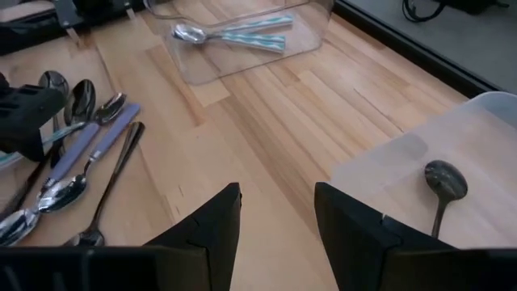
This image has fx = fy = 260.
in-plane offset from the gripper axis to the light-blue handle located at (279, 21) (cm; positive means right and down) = 2.8, -10.0
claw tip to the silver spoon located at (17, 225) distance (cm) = 29.5
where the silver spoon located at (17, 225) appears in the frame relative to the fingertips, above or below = below
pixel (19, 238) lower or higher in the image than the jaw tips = lower
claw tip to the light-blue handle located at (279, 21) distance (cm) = 41.2
